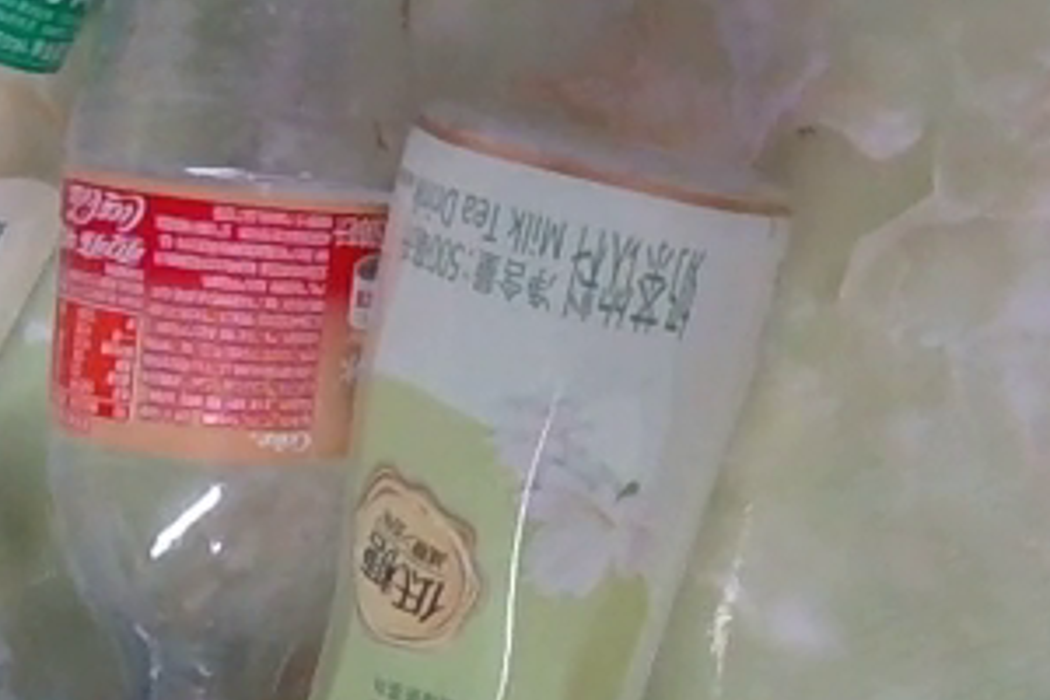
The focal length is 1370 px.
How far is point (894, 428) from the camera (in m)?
0.251
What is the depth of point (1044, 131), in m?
0.242
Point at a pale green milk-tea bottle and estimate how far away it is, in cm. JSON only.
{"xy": [498, 628], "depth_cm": 20.9}
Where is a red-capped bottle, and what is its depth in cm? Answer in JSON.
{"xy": [236, 208], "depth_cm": 22.2}
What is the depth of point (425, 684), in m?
0.213
